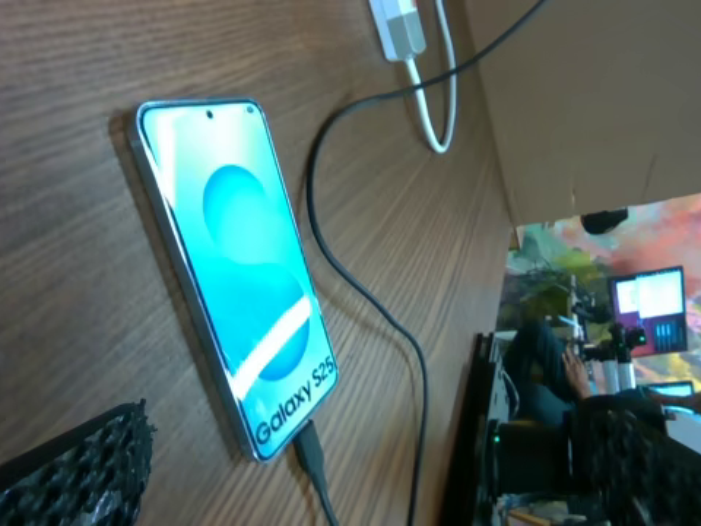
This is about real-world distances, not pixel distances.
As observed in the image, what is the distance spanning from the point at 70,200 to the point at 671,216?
2.537 metres

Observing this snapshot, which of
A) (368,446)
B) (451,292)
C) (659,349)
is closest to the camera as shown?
(368,446)

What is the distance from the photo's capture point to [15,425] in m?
0.126

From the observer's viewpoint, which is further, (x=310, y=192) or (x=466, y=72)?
(x=466, y=72)

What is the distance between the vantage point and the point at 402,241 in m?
0.370

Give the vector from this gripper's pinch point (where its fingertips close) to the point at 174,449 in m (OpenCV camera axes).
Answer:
(-0.065, 0.030, 0.071)

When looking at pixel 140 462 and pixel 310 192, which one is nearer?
pixel 140 462

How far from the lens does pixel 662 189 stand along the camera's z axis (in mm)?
752

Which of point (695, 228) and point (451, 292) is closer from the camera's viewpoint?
point (451, 292)

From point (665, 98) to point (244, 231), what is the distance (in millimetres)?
751

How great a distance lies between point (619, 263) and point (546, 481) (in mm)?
2233

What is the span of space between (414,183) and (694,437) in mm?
292

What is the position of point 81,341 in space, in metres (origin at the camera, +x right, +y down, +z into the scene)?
(-0.079, 0.023, 0.143)

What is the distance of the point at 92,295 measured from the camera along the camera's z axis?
148 millimetres

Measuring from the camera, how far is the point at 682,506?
68 mm

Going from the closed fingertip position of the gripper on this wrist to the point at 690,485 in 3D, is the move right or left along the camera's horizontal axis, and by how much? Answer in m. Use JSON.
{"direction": "right", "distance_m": 0.045}

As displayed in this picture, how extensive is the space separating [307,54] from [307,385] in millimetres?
187

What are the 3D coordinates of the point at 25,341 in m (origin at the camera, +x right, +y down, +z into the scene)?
(-0.086, 0.021, 0.130)

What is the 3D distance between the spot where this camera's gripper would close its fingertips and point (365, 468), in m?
0.204

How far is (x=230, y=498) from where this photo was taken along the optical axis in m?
0.185

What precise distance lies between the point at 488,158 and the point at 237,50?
1.875ft

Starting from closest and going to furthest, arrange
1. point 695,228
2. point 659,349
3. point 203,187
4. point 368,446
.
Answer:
point 203,187
point 368,446
point 695,228
point 659,349

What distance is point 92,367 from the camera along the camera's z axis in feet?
0.476

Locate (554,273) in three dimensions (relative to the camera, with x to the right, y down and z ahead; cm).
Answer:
(104.1, 5.6, 235.3)

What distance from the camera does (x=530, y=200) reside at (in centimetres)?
83.7

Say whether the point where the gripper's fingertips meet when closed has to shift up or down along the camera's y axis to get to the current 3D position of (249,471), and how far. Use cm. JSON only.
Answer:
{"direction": "down", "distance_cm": 5.1}

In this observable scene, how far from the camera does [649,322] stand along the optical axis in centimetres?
221.9
